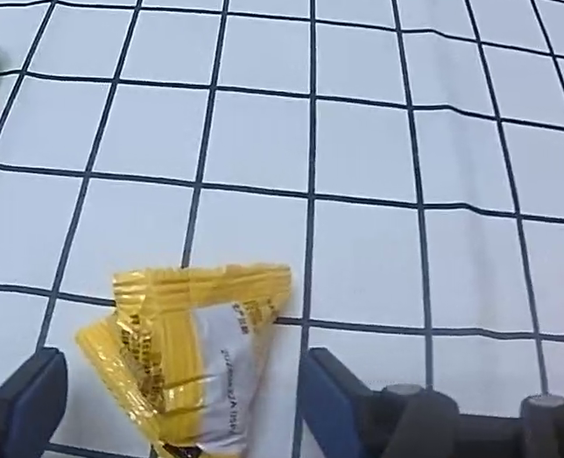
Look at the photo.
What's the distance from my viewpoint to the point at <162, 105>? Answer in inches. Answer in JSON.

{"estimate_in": 9.3}

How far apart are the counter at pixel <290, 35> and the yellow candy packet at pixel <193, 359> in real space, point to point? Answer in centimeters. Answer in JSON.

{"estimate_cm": 16.5}

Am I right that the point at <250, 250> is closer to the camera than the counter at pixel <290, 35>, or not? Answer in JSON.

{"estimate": true}

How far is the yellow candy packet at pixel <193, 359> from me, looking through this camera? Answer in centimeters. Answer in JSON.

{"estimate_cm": 14.7}

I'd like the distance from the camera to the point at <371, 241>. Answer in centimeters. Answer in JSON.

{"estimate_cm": 21.3}

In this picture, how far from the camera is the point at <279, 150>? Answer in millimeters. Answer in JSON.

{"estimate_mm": 230}

